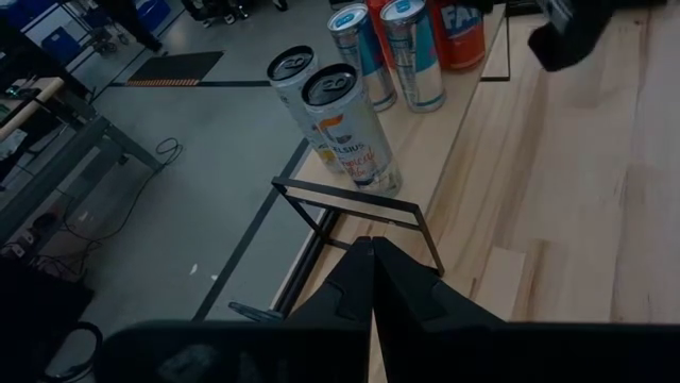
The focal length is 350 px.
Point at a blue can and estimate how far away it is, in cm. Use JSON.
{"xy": [417, 73], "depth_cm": 40.8}
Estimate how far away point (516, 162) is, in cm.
53.0
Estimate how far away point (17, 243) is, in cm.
210.5
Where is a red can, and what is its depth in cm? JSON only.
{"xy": [457, 19], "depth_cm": 41.2}
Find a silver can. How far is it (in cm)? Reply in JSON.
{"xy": [338, 105], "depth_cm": 30.4}
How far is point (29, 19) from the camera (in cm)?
385.4
